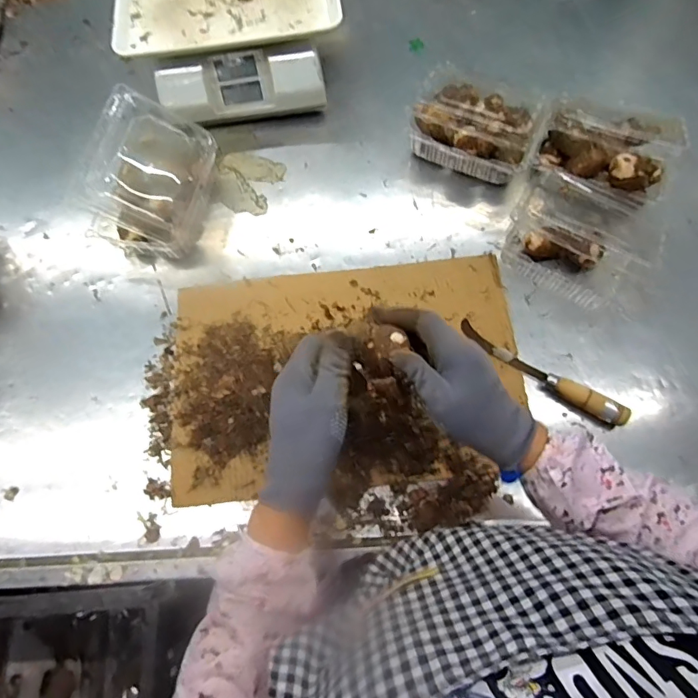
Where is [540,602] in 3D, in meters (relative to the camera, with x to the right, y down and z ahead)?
(0.102, 0.134, 0.267)

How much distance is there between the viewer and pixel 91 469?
572mm

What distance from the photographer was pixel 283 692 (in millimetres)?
286

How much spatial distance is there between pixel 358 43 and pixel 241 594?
817 mm

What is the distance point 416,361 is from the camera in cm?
37.4

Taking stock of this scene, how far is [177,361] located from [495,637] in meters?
0.47

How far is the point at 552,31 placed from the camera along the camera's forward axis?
783 millimetres

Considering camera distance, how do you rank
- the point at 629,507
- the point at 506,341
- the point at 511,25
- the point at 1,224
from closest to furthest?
the point at 629,507
the point at 506,341
the point at 1,224
the point at 511,25

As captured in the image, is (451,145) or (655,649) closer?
(655,649)

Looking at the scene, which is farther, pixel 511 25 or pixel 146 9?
pixel 511 25

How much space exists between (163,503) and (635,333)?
1.931 feet

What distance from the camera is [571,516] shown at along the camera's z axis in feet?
1.21

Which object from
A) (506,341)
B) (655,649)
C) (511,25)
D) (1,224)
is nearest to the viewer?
(655,649)

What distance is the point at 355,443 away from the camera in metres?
0.56

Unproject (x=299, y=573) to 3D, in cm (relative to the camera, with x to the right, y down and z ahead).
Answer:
(-3.5, 15.9, 35.6)

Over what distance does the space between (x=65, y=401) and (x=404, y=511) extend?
0.43 meters

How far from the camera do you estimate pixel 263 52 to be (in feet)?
2.10

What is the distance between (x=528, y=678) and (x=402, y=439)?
32.6cm

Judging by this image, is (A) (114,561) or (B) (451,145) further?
(B) (451,145)

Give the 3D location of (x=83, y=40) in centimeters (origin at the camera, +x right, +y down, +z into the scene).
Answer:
(-43.4, -50.6, 77.2)

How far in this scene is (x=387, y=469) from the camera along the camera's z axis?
55.4cm

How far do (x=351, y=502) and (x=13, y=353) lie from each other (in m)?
0.46

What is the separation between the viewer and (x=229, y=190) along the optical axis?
67.3 centimetres
